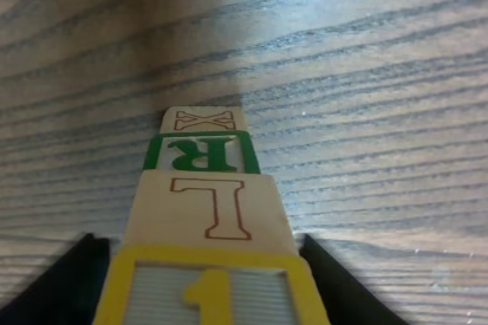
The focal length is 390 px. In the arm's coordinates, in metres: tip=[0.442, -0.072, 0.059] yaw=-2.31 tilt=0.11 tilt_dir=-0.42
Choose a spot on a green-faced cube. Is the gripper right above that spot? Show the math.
Green-faced cube: at (213, 151)
Spot straight below the gripper: (193, 148)
Offset right in the picture: about 0.006 m
Offset up in the picture: about 0.022 m
Picture right, in the arm's axes = (cos(yaw), sin(yaw)) = (cos(-2.31), sin(-2.31)) = (-0.674, -0.739)
Picture up, in the arm's axes = (-sin(yaw), cos(yaw)) = (0.739, -0.674)
Move = offset right * picture right + offset up * picture up = 0.006 * (-0.674, -0.739) + 0.022 * (0.739, -0.674) = (0.012, -0.019) m
Goal = tip + move = (0.442, -0.072) + (0.012, -0.019) = (0.454, -0.091) m
Length of the move = sqrt(0.012^2 + (-0.019)^2) = 0.022 m
Lined up (within 0.02 m)? 0.022 >= 0.02, so no
